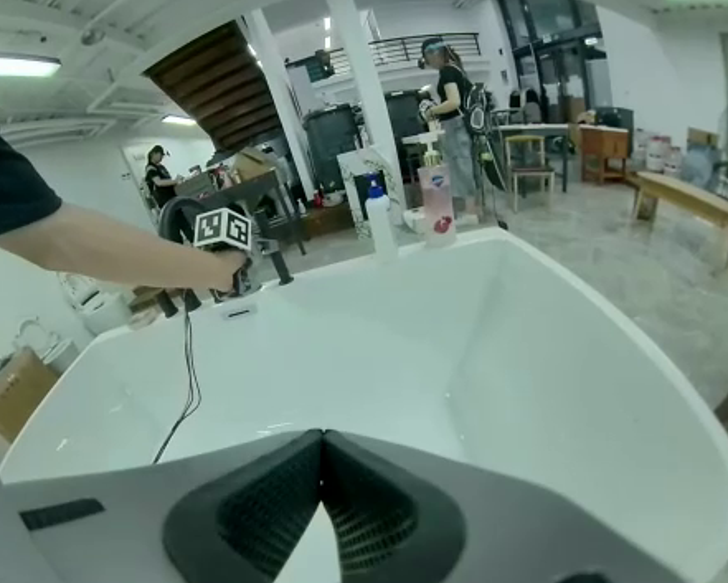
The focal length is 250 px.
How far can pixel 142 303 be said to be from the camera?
7.544 feet

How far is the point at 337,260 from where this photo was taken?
2.110 m

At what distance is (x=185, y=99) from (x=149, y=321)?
377.0cm

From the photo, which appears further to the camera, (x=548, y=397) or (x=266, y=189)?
(x=266, y=189)

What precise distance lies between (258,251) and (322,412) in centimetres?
53.4

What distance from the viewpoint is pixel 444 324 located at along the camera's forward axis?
65.1 centimetres

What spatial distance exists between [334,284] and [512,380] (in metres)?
0.474

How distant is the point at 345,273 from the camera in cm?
60.1

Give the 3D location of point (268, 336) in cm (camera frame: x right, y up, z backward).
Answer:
(-26.0, -12.1, -63.6)

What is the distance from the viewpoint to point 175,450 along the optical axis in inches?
28.32

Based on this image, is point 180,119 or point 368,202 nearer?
point 368,202

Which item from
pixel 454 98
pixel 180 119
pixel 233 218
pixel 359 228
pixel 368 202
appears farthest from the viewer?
pixel 180 119

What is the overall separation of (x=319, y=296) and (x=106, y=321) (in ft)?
9.137

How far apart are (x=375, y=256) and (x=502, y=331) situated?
35.7cm

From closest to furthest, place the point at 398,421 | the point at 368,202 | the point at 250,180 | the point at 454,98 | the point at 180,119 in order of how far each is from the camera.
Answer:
the point at 368,202, the point at 398,421, the point at 454,98, the point at 250,180, the point at 180,119

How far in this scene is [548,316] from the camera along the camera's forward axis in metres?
0.430

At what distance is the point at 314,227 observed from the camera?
268.6 cm

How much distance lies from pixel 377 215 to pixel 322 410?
1.930 feet

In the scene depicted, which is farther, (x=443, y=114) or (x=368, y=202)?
(x=443, y=114)

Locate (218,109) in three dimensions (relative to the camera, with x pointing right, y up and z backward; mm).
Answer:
(-2014, 2744, -2869)

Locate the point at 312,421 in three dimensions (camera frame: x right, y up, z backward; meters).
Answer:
(-0.158, -0.423, -0.727)

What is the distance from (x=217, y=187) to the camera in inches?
95.10

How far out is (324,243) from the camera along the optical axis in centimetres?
250.8
